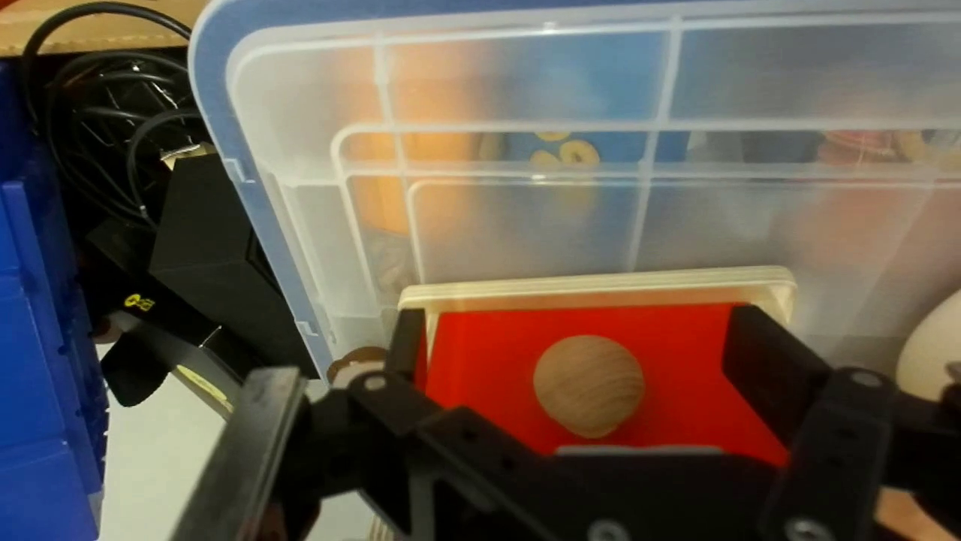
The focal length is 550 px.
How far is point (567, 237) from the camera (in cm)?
20.7
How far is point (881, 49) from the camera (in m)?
0.149
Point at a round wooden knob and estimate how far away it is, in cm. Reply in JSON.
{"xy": [588, 388], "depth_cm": 18.9}
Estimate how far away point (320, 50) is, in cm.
16.4
